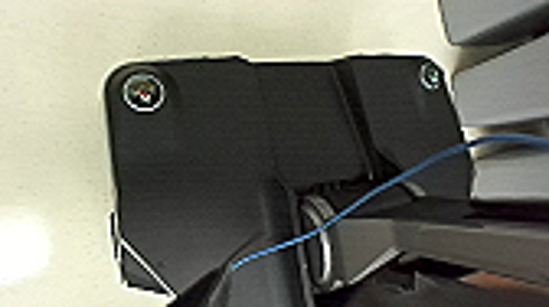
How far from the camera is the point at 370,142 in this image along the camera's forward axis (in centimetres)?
52.5

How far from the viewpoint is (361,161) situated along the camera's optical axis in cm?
53.1

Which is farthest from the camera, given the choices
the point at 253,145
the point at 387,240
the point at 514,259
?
the point at 253,145

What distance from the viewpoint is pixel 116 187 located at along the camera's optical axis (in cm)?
39.3

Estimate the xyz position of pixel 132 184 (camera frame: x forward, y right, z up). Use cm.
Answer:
(39.7, -19.0, -4.2)

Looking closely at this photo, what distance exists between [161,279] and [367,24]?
0.917m

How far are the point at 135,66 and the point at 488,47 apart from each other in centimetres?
124.9

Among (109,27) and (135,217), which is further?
(109,27)

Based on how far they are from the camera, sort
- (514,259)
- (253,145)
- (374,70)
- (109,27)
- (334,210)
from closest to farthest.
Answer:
(514,259) < (334,210) < (253,145) < (374,70) < (109,27)

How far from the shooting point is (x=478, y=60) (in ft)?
3.584

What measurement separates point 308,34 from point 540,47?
626 mm

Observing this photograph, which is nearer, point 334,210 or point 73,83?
point 334,210

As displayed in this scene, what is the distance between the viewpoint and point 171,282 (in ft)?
1.255

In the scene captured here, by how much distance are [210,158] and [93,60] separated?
17.27 inches

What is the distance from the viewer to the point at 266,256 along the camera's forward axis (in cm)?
40.7

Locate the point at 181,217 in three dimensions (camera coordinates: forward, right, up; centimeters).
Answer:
(40.4, -12.6, -8.7)

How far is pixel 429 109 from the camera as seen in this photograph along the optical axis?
585mm

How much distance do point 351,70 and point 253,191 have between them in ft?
0.980

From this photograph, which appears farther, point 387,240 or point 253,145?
point 253,145

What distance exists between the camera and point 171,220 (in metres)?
0.400

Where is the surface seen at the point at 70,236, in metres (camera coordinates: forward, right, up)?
(0.600, -0.413, -0.169)

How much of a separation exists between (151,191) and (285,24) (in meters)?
0.644

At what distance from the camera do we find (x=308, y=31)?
0.871 metres
